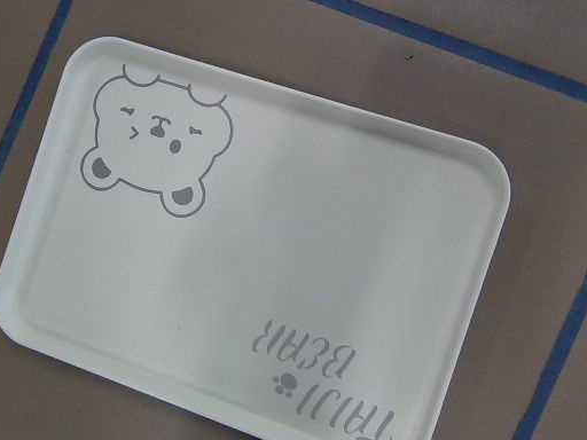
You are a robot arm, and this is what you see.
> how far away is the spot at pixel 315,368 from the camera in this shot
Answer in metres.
Approximately 0.349 metres.
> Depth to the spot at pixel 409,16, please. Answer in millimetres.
Approximately 351 millimetres.
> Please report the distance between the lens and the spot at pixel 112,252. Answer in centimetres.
Approximately 36.5 centimetres.
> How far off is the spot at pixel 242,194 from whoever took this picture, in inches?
Approximately 14.1 inches.
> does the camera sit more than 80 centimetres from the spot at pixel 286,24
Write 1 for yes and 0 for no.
0
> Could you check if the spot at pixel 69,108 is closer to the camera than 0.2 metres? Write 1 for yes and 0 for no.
0
